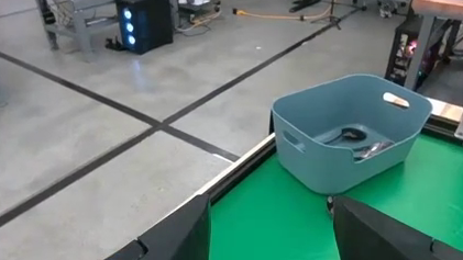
Edge to edge, the grey-blue bin spans two hundred ninety-three millimetres.
